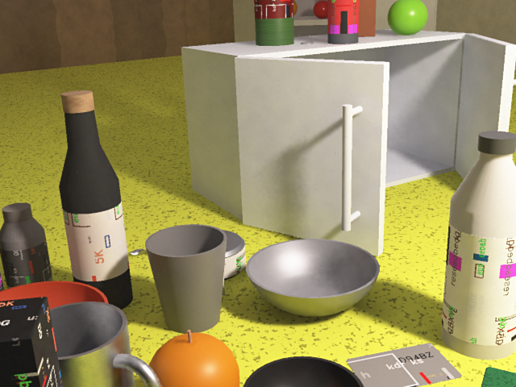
Figure out whether the cup near column 189, row 275 or the bottle near column 23, row 247 is nearer the camera.
1) the cup
2) the bottle
1

What's the range from the camera to the spot at column 228, row 102?
1) 153.7 centimetres
2) 83.1 centimetres
2

How much distance separates the camera from the spot at column 81, row 282?
1) 6.5 centimetres
2) 62.0 centimetres
3) 29.3 centimetres
4) 13.8 centimetres
2

